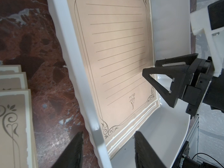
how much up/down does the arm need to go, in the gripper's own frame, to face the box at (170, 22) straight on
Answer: up: 80mm
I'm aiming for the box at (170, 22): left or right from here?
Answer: right
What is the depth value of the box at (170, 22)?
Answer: 227mm
